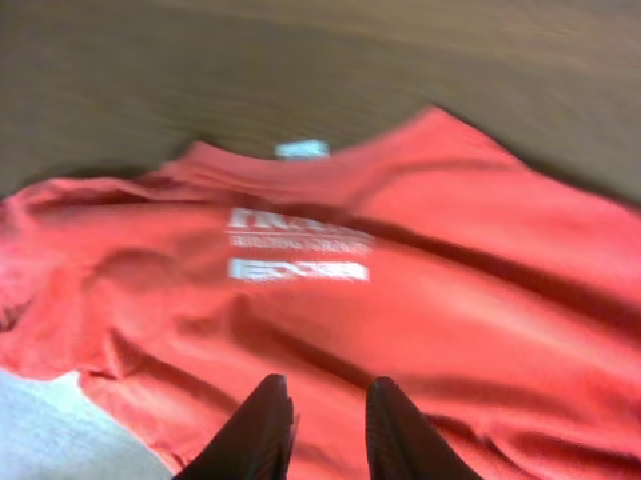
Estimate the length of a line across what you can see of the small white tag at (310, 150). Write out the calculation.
Physical size ≈ 4.0 cm
Edge pixels: (277, 150), (329, 150)
Apparent size = 329 − 277 = 52 px
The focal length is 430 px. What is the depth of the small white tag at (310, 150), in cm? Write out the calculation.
Depth = focal length × physical size / apparent size = 430 × 4.0 / 52 = 33.1 cm
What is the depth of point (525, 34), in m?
0.271
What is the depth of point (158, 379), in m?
0.367
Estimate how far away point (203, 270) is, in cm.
33.3
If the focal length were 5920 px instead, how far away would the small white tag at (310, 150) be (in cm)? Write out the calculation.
Depth = focal length × physical size / apparent size = 5920 × 4.0 / 52 = 455.4 cm
